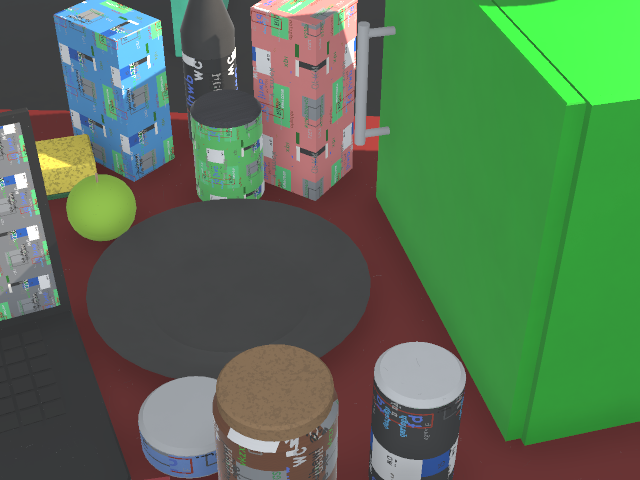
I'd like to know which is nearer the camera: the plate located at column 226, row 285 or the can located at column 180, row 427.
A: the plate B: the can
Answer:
B
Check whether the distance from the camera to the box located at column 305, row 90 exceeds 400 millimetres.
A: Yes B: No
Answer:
A
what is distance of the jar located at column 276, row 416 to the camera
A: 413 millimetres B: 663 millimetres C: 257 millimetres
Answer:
B
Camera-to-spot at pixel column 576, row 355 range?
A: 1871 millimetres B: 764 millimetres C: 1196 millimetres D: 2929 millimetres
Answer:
B
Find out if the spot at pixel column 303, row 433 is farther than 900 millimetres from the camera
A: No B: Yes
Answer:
A
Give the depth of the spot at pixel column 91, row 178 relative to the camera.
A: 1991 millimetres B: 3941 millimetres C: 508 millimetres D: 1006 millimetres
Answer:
D
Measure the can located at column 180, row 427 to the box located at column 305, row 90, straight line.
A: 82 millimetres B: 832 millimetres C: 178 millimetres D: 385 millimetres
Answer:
D
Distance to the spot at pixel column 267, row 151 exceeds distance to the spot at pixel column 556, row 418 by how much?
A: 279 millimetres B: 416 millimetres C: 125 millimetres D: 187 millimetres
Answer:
A
